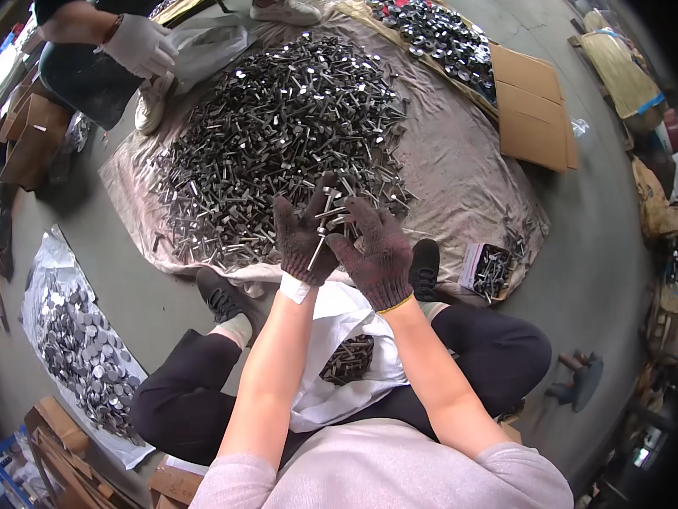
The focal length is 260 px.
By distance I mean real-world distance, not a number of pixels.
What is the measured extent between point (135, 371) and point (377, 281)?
2.798 ft

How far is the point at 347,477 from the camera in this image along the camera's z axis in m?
0.181

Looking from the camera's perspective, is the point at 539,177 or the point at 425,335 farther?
the point at 539,177

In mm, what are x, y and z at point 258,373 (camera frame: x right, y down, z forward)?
(-103, 155, 302)

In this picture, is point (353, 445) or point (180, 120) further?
point (180, 120)

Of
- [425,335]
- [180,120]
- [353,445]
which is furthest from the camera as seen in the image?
[180,120]

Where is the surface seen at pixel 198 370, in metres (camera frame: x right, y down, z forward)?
(-0.214, 0.180, 0.330)

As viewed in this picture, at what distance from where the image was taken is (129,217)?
59.3cm

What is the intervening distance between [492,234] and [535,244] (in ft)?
0.772

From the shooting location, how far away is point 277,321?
339 mm

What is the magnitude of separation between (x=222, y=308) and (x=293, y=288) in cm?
30.8

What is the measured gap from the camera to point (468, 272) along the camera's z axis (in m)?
0.668

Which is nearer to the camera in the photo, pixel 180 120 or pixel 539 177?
pixel 180 120

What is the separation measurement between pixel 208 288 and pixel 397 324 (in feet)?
1.568

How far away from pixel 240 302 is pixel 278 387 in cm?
33.2

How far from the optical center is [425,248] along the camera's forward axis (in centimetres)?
64.4

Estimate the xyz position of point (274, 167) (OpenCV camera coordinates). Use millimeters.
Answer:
(-149, -205, 575)

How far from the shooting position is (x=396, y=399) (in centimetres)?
43.5

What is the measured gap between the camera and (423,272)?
0.628 meters

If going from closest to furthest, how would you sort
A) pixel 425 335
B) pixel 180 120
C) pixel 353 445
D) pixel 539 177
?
pixel 353 445, pixel 425 335, pixel 180 120, pixel 539 177

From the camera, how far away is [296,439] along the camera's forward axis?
33.2 centimetres

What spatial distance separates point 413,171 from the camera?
68.3 centimetres

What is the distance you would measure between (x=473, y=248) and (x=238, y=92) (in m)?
0.790
